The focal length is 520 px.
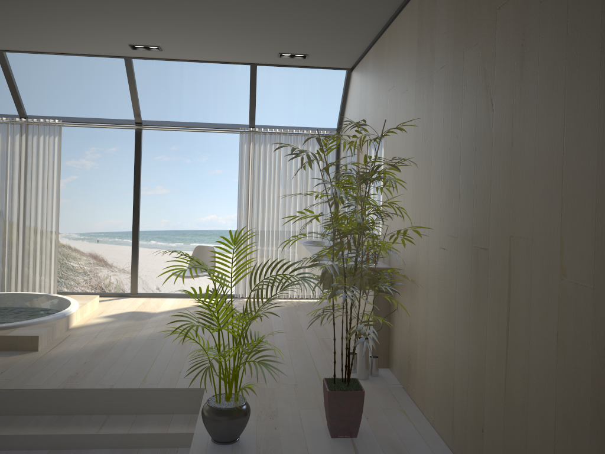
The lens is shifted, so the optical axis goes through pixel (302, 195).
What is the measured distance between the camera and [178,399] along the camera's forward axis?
348 centimetres

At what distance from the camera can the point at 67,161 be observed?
598 inches

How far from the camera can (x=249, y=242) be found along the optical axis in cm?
643

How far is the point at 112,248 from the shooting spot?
52.0 ft

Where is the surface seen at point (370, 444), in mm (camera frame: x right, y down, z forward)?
(362, 1321, 2774)

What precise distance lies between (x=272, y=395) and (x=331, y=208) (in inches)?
131

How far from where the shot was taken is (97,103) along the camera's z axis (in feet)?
51.1

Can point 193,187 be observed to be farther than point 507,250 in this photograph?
Yes

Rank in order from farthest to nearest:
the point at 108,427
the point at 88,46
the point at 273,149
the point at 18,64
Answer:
the point at 18,64
the point at 273,149
the point at 88,46
the point at 108,427

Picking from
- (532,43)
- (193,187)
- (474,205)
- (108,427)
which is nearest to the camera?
(532,43)

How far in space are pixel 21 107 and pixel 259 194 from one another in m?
2.95

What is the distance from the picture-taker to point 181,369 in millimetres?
3856

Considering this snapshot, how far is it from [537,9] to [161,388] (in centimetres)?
308

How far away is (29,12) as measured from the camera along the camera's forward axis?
433cm

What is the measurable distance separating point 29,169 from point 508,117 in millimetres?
5682

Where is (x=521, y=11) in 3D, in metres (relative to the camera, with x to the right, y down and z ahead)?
(0.90, -0.75, 2.14)

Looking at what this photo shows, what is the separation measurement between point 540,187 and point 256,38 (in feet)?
11.5

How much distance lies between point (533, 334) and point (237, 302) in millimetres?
4633

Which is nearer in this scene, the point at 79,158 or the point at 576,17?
the point at 576,17

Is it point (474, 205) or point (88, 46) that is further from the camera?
point (88, 46)

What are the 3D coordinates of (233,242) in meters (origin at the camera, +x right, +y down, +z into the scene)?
(-0.34, 0.23, 2.60)

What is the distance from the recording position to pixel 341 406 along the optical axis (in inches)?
111

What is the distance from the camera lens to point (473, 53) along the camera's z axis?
261cm
